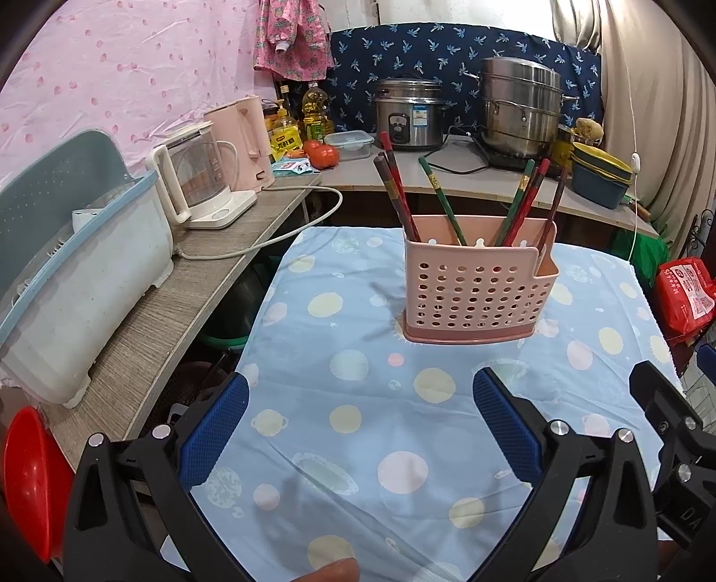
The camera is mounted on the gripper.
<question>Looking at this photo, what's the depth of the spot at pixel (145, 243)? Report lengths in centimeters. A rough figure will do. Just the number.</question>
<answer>32</answer>
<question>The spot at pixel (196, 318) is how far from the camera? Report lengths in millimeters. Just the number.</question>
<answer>322</answer>
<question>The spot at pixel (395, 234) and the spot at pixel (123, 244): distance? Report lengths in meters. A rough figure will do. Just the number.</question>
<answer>0.47</answer>
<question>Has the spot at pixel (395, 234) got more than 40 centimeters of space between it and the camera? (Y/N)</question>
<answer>Y.</answer>
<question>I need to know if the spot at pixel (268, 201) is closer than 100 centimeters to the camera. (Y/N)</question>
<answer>Y.</answer>
